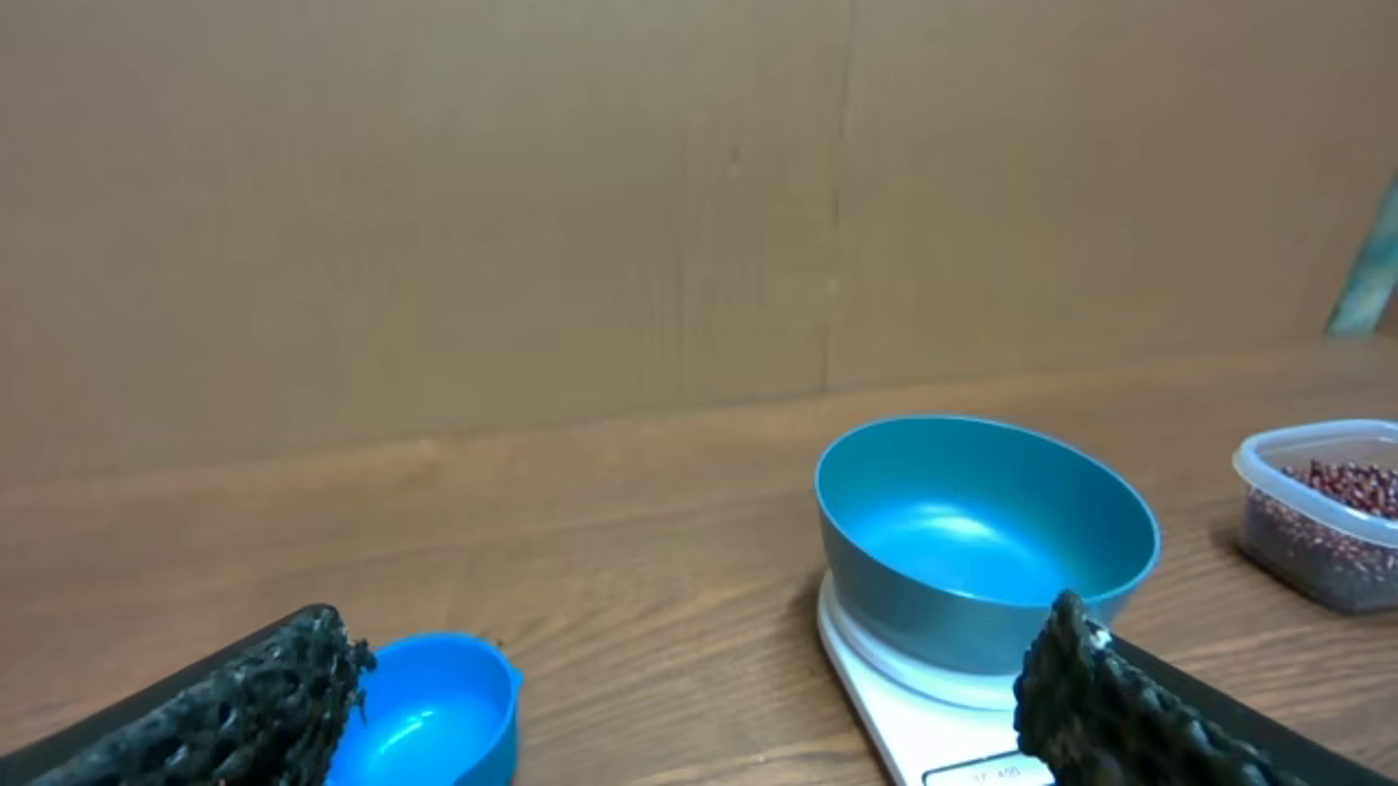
Which image direction, left or right, takes a centred tool away from the scale at [944, 739]?
Left.
Starting from the centre of the picture, which direction leads away from the bowl at [977, 520], left or right?
Left.
